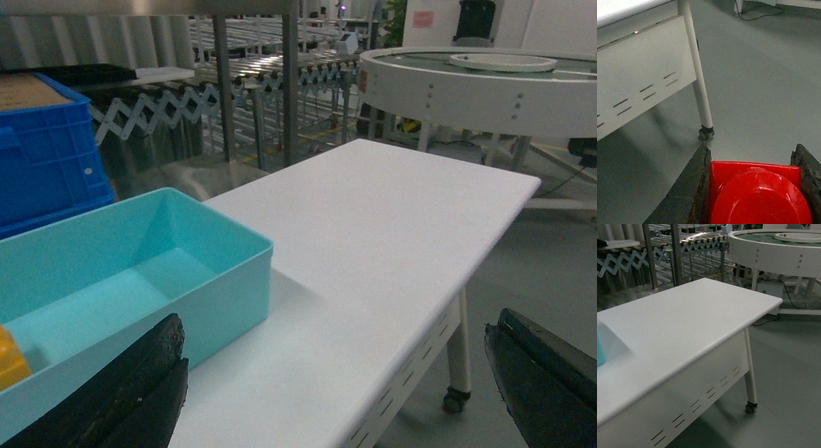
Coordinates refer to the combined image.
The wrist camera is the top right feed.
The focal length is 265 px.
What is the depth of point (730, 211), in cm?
6.9
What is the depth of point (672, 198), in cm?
7.1
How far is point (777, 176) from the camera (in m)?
0.077
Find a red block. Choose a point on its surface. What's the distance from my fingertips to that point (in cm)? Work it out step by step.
Where the fingertips would meet: pixel (749, 151), depth: about 10.1 cm
Red block: pixel (756, 203), depth: about 7.0 cm
Ahead = object depth - fingertip depth = 7.0 - 10.1 = -3.1 cm
Right of the fingertips: about -0.1 cm
Down from the fingertips: about 0.7 cm
Distance = sqrt(ahead^2 + right^2 + down^2) = sqrt((-3.1)^2 + (-0.1)^2 + 0.7^2) = 3.2 cm
